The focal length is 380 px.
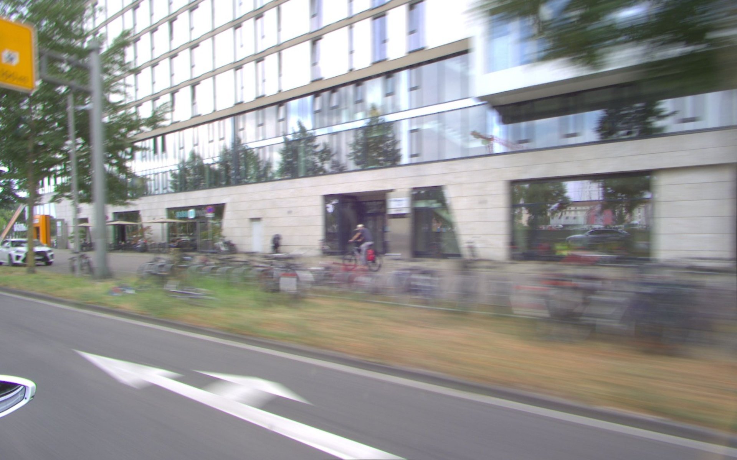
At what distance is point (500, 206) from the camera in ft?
57.8

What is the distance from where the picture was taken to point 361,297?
8138 mm

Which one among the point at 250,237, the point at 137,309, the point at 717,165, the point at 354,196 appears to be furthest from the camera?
the point at 250,237

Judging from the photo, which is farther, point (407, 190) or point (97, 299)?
point (407, 190)

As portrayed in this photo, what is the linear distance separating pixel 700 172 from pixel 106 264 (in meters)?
21.0

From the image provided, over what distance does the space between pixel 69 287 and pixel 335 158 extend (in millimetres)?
19798

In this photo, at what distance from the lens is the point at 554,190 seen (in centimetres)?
1686

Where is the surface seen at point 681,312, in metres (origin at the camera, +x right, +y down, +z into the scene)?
(3.81, 0.89, 4.59)

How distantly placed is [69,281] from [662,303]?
14.5 metres

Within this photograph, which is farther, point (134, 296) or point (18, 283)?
point (18, 283)

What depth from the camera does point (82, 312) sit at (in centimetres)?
793

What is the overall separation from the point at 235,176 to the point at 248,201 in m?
2.53

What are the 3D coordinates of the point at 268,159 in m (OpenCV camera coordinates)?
(-8.10, -5.99, 30.37)

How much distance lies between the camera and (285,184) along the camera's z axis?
82.5 feet

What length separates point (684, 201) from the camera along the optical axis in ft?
46.8

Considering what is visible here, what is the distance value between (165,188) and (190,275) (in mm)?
27599

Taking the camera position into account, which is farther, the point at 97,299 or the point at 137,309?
the point at 97,299

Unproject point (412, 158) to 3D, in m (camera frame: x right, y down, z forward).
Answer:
(2.39, -4.15, 20.82)

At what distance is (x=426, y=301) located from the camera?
7315 millimetres

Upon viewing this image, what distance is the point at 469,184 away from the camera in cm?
1841

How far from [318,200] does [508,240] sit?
11591mm

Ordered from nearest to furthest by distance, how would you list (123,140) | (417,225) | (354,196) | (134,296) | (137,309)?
(137,309)
(134,296)
(123,140)
(417,225)
(354,196)

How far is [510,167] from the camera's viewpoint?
683 inches
